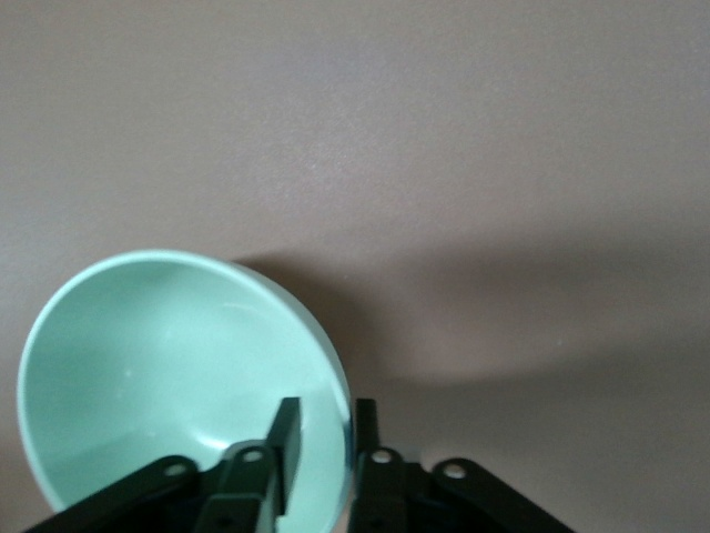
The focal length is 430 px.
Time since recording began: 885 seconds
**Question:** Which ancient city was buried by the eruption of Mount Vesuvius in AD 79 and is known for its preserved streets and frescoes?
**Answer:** The city was Pompeii, in what is now Italy.

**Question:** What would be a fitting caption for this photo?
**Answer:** A robot gripper straddles the rim of a mint-green bowl.

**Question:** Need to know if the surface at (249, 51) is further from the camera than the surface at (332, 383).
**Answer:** Yes

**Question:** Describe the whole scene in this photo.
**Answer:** A black two-fingered gripper reaches in from the bottom edge, with one finger inside a pale mint-green bowl and the other just outside its rim. The bowl sits on a plain greyish-brown surface, and soft shadows spread to the right. The rest of the surface is empty.

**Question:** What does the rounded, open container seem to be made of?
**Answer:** It seems to be made of smooth, slightly glossy plastic or ceramic.

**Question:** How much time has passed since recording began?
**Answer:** 885 seconds have passed since recording began.

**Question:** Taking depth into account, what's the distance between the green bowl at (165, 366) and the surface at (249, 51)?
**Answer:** Approx. 0.152 meters

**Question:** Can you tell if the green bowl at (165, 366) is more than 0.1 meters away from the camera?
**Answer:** Yes

